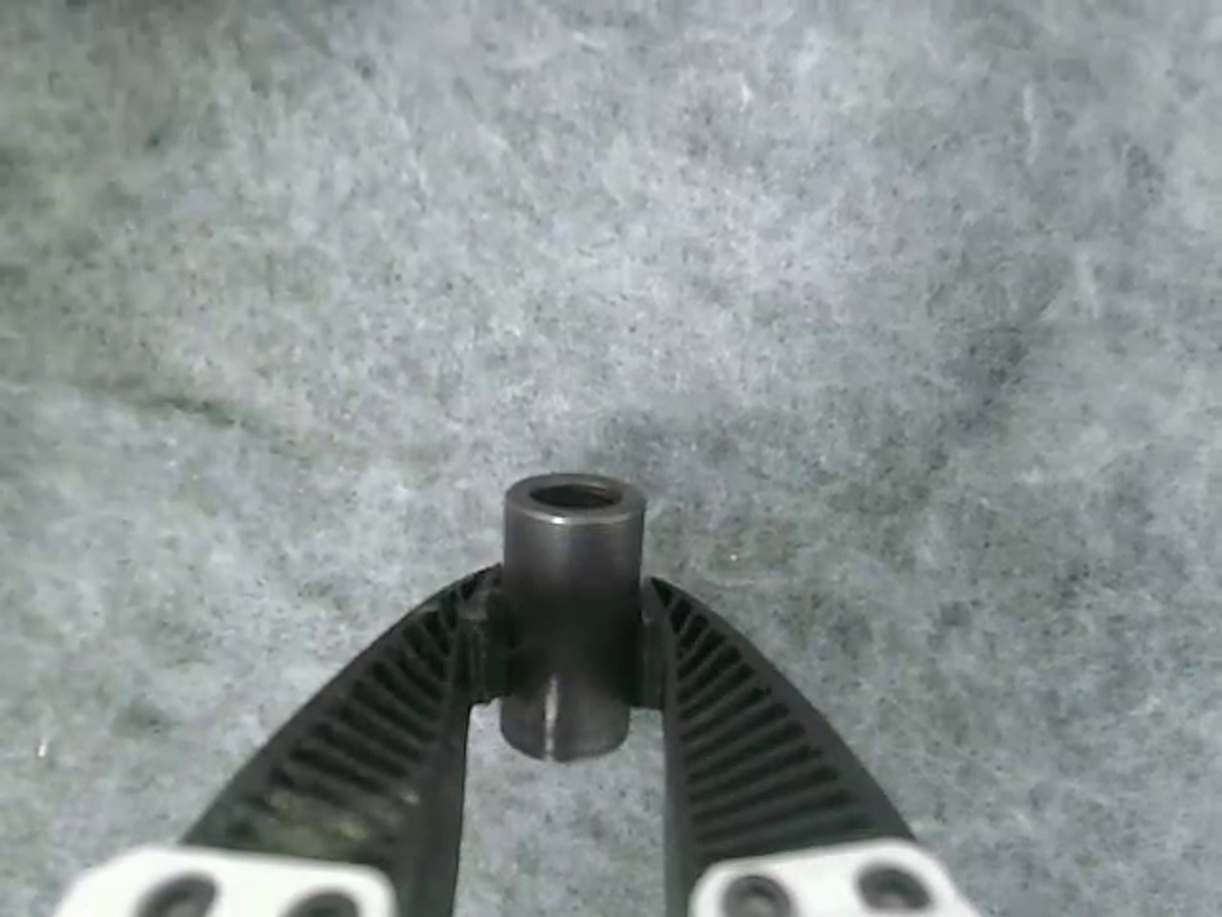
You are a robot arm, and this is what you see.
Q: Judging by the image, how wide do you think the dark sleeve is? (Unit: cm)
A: 1.8
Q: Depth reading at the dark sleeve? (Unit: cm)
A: 11.6
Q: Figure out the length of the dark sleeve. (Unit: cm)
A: 4.0
